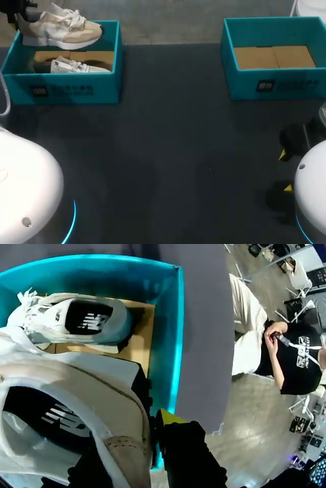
Of the spot at pixel (x=132, y=336) and the spot at pixel (x=248, y=351), which has the smaller depth?
=> the spot at pixel (x=132, y=336)
What distance separates the spot at pixel (x=121, y=260) from the camera?
=> 13.5 cm
What's the straight distance from the spot at pixel (x=132, y=336) over to the spot at pixel (x=214, y=401)?
=> 27.1 cm
If you measured from the camera, would the spot at pixel (x=257, y=347) or the spot at pixel (x=159, y=313) be closer?
=> the spot at pixel (x=159, y=313)
is the spot at pixel (x=214, y=401) further away than 50 cm from cam
Return a boolean.
=> false
How far does the camera sit from the spot at pixel (x=157, y=375)?
=> 23.0 cm
If I drew a straight line from the spot at pixel (x=157, y=375) to the spot at pixel (x=159, y=313), how long would it be?
=> 11.4 cm
